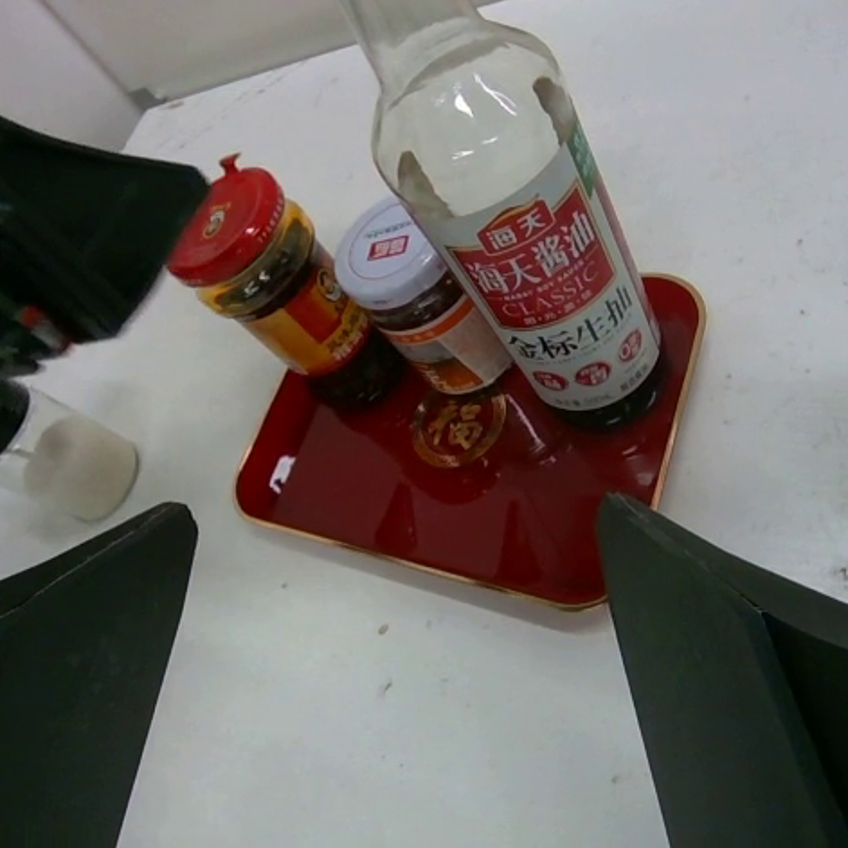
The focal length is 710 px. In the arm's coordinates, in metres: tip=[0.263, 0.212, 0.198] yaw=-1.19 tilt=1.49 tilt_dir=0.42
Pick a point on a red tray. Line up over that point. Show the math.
Red tray: pixel (505, 523)
Spot straight below the gripper: (622, 698)
Gap right in the picture ≈ -0.040 m
Gap up in the picture ≈ 0.084 m
Picture right, in the arm's axes = (cos(yaw), sin(yaw)) = (cos(-1.19), sin(-1.19)) = (0.372, -0.928)
Picture up, in the arm's axes = (-sin(yaw), cos(yaw)) = (0.928, 0.372)
Move = gap right × picture right + gap up × picture up = -0.040 × (0.372, -0.928) + 0.084 × (0.928, 0.372) = (0.063, 0.068) m
Target = tip + move = (0.263, 0.212) + (0.063, 0.068) = (0.326, 0.280) m
Distance to move = √(0.063² + 0.068²) = 0.093 m
Already lined up (within 0.02 m)? 0.093 ≥ 0.02, so no
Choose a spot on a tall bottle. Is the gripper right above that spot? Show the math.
Tall bottle: pixel (483, 153)
Spot straight below the gripper: (622, 698)
Gap right in the picture ≈ 0.026 m, after correcting for the viewing angle (in raw pixels, the point is left of the landing spot)
Gap up in the picture ≈ 0.113 m
Picture right, in the arm's axes = (cos(yaw), sin(yaw)) = (cos(-1.19), sin(-1.19)) = (0.372, -0.928)
Picture up, in the arm's axes = (-sin(yaw), cos(yaw)) = (0.928, 0.372)
Move = gap right × picture right + gap up × picture up = 0.026 × (0.372, -0.928) + 0.113 × (0.928, 0.372) = (0.115, 0.018) m
Target = tip + move = (0.263, 0.212) + (0.115, 0.018) = (0.378, 0.230) m
Distance to move = √(0.115² + 0.018²) = 0.116 m
Lined up (within 0.02 m)? 0.116 ≥ 0.02, so no
